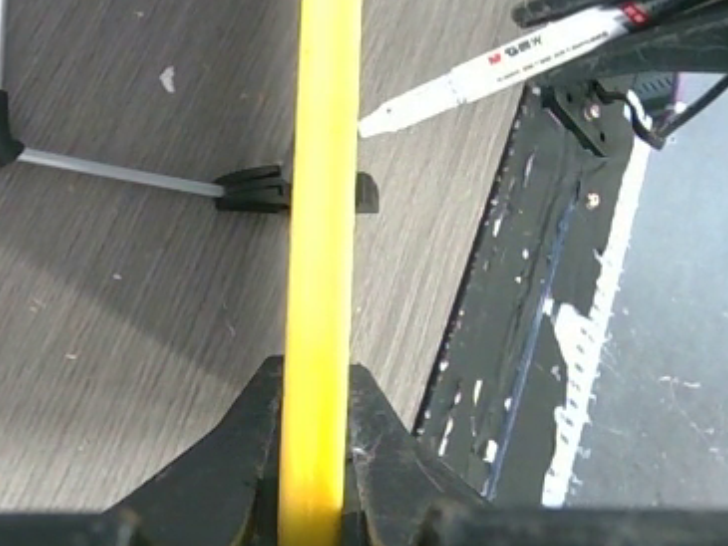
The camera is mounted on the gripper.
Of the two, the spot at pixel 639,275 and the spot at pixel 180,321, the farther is the spot at pixel 639,275.
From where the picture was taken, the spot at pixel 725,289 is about 67.3 cm away.
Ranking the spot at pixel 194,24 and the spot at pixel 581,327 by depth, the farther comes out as the spot at pixel 581,327.
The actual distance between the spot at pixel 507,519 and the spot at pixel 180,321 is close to 31.1 cm.
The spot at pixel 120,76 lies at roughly 32.8 cm from the camera.
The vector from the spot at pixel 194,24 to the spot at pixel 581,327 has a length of 30.2 cm.
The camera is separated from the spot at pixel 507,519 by 3.8 cm.
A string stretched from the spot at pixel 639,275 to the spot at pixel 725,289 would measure 12.8 cm.
